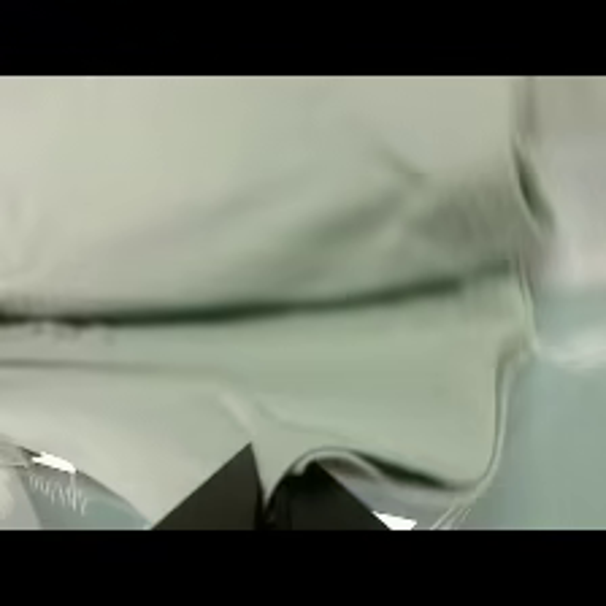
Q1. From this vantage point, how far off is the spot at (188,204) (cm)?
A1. 30.0

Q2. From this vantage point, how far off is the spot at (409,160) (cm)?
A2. 23.0

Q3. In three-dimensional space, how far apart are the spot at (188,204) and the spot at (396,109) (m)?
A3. 0.114

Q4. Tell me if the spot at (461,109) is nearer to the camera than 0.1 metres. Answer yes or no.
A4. No

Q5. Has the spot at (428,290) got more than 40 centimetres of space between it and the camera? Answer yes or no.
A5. No

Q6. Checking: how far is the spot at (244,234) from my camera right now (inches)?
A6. 11.3

